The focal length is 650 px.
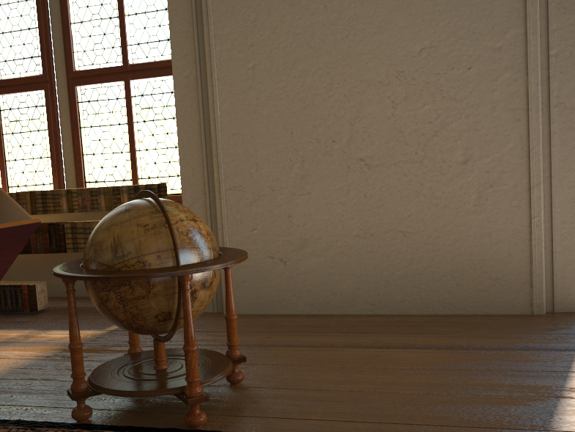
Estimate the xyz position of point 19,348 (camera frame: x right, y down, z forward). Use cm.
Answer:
(-253, 124, 598)

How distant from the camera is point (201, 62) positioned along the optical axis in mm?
6878

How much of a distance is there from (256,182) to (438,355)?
2.65 meters

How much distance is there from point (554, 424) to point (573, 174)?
10.2 feet

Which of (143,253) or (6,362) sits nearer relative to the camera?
(143,253)

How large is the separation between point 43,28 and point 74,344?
555 centimetres

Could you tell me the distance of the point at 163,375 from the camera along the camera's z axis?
418cm

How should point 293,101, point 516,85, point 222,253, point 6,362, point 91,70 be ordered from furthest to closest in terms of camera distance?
point 91,70 → point 293,101 → point 516,85 → point 6,362 → point 222,253

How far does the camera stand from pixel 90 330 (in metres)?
6.54

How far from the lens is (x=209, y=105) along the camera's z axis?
6803 mm

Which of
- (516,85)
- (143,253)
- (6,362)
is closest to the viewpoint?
(143,253)

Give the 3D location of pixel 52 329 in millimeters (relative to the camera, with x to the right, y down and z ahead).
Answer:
(-2464, 1190, 6667)

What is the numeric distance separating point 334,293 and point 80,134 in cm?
397

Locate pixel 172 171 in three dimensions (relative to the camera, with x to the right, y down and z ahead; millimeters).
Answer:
(-1427, -554, 8011)

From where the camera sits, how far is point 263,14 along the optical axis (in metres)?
6.59

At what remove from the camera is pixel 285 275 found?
6777mm

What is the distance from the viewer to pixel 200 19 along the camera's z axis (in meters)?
6.84

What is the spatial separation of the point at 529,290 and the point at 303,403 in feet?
9.90

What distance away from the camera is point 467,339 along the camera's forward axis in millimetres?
5489

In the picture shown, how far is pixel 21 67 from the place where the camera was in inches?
329

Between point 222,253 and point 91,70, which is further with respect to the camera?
point 91,70

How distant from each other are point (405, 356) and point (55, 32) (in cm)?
606

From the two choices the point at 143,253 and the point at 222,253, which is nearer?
the point at 143,253
